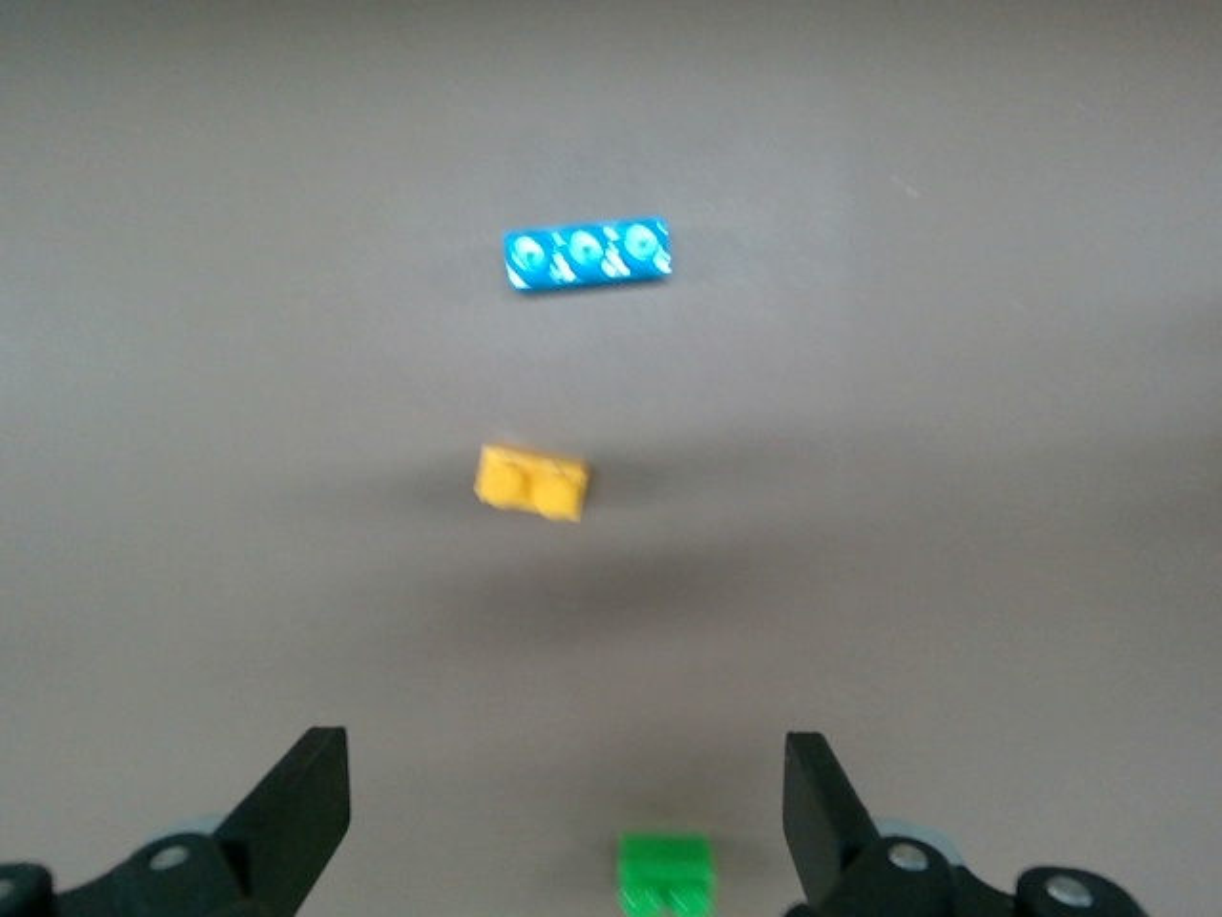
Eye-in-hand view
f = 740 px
1. Tearing strips off a print of this image starting at its bottom, which of the block seen at (545,486) or the blue three-stud brick seen at (621,249) is torn away first?
A) the blue three-stud brick
B) the block
B
2. Does a band rising from the image's bottom edge touch the blue three-stud brick seen at (621,249) before it touches the block seen at (545,486)?
A) no
B) yes
A
